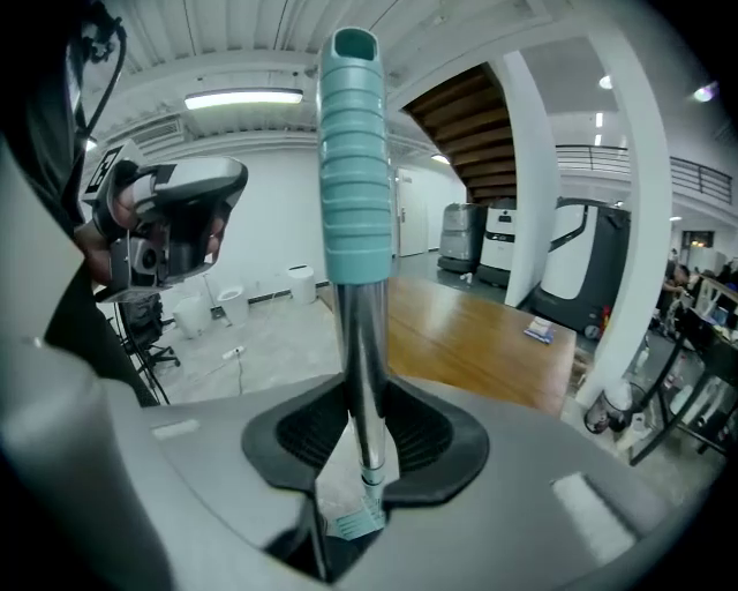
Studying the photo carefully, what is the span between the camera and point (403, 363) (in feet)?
1.372

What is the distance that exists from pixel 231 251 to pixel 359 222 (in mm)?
3149

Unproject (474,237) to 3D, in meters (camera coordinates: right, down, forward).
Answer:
(1.527, -0.737, 2.281)

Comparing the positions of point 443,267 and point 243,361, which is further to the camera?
point 443,267

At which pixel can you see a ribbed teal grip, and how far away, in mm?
[352, 163], 60 mm

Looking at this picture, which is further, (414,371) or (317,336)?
(317,336)

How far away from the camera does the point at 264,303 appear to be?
264.3 cm

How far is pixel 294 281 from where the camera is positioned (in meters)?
2.382

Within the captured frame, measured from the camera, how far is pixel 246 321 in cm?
208.6

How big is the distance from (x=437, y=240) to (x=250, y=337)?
15.150 feet

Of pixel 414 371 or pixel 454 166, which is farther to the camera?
pixel 454 166

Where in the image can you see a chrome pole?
[366,348]

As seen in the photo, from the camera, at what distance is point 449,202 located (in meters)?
4.344

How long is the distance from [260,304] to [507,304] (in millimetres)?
3315

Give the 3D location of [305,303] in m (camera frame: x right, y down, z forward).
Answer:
(-0.989, 0.235, 2.528)

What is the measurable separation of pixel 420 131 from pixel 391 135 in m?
0.555

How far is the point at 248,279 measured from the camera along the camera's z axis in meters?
2.531

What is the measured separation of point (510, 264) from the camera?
1714mm

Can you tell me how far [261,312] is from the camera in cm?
234.0
